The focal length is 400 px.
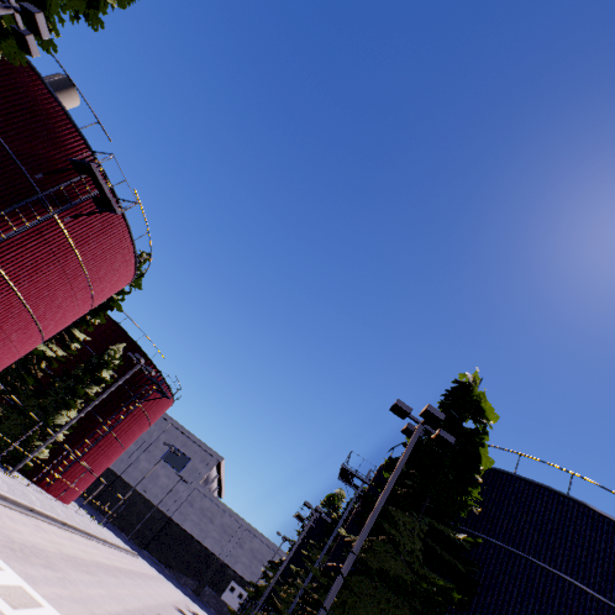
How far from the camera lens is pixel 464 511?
39.2ft

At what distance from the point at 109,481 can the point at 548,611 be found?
6273 cm

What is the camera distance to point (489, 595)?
13.1m

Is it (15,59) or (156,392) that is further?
(156,392)

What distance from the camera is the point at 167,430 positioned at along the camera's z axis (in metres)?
66.4

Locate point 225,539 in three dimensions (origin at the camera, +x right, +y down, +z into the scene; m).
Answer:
(-11.76, 34.47, 58.47)

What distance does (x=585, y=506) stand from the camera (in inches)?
569

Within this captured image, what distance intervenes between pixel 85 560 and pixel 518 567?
1982 cm

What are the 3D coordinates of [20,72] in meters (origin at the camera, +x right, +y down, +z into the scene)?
(-11.90, -9.81, 18.26)

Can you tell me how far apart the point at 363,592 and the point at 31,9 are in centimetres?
1937

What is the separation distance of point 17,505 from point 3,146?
51.5 feet

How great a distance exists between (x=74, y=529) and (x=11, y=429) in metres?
7.81

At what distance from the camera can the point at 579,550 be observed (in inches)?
530

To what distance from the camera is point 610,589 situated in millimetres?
12567

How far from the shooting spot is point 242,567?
56.7 meters

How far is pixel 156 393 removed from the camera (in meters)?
38.9

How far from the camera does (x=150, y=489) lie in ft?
200

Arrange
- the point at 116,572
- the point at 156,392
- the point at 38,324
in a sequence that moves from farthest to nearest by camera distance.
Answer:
the point at 156,392 → the point at 116,572 → the point at 38,324

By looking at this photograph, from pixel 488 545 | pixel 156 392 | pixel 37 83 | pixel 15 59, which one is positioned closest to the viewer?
pixel 488 545

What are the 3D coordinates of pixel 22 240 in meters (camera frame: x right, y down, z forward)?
(-12.38, -2.88, 18.82)

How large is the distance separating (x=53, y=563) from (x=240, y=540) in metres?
50.8

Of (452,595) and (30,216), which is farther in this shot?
(30,216)

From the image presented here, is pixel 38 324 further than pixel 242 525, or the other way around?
pixel 242 525
